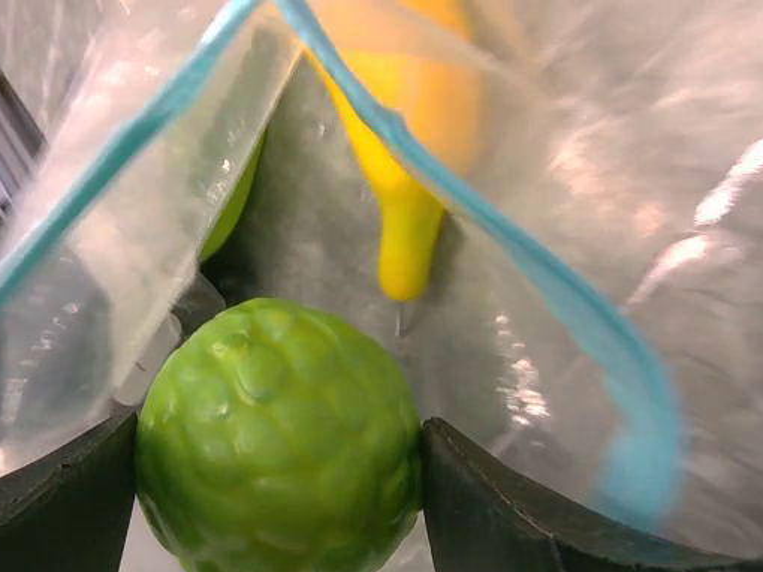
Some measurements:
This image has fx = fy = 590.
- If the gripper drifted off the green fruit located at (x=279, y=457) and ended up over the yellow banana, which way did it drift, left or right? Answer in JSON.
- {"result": "right"}
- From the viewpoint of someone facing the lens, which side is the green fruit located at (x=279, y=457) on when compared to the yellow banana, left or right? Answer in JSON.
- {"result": "right"}
